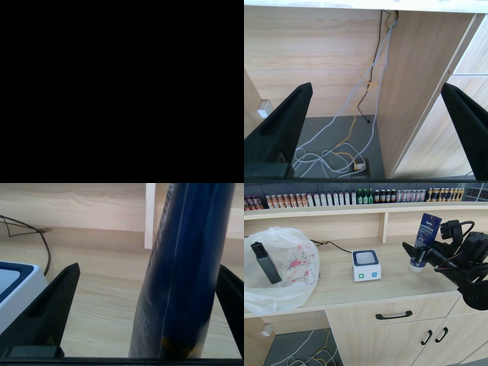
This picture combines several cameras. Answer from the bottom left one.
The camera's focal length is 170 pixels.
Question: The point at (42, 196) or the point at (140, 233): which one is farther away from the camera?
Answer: the point at (42, 196)

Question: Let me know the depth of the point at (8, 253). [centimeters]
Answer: 40.5 cm

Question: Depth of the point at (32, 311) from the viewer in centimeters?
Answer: 8.1 cm

